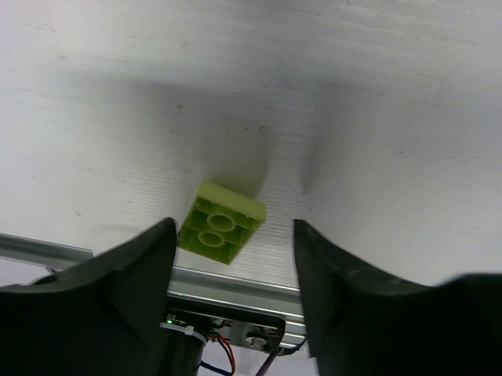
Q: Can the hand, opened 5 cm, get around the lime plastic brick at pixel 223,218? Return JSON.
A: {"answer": true}
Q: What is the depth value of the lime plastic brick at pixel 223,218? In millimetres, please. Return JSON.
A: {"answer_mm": 143}
